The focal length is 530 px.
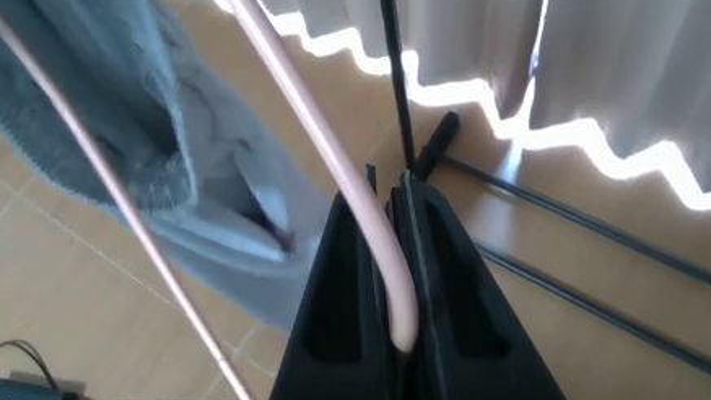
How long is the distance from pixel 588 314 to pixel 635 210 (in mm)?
247

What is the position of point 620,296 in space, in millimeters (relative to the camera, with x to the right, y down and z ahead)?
(520, 190, 1022)

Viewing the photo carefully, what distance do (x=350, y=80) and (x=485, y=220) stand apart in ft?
1.76

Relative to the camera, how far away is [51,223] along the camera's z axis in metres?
1.36

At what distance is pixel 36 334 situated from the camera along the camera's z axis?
124.4cm

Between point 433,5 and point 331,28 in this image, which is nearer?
point 433,5

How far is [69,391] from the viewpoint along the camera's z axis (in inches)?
45.97

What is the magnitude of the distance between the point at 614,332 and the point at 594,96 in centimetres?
46.0

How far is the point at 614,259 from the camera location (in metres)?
1.06

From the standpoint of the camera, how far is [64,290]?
4.188ft

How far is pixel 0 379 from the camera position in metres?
1.18

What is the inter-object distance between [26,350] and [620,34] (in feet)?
4.67

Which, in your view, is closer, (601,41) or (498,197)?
(601,41)

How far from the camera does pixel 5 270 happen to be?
52.22 inches

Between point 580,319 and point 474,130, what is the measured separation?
0.49m

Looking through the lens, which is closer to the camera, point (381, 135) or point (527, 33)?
point (527, 33)

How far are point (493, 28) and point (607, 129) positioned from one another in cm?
32.0

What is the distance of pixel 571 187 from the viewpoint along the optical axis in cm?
114.4

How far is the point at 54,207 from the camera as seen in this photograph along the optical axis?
54.07 inches

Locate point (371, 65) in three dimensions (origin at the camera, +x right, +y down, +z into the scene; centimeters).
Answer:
(4.6, -35.0, 139.6)

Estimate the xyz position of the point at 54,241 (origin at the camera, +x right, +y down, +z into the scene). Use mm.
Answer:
(-770, 107, 1334)
